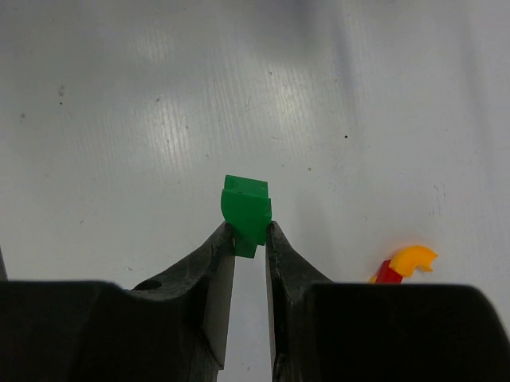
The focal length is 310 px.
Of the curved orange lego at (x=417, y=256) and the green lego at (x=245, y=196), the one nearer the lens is the green lego.
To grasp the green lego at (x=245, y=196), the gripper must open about 2 cm.
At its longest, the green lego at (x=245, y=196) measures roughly 4 cm.
